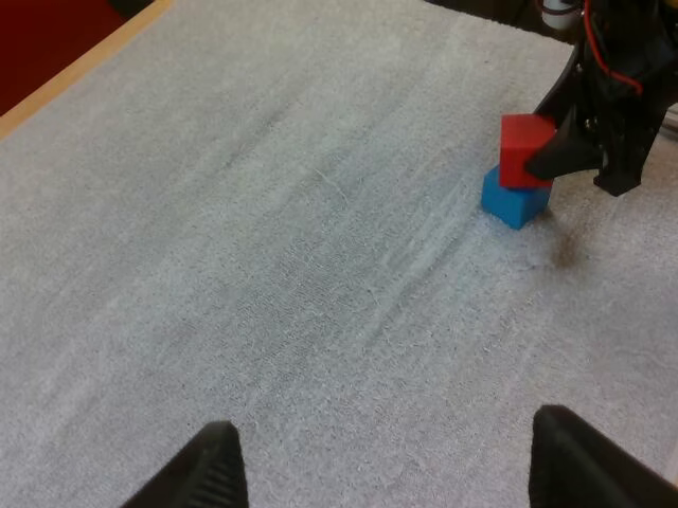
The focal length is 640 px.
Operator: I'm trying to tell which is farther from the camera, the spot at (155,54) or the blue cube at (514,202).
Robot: spot at (155,54)
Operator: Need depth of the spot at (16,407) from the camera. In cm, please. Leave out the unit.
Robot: 47.4
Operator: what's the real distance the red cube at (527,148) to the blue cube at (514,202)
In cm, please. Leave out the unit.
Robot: 5.8
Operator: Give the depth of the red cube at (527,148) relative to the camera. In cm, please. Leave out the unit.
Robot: 46.1
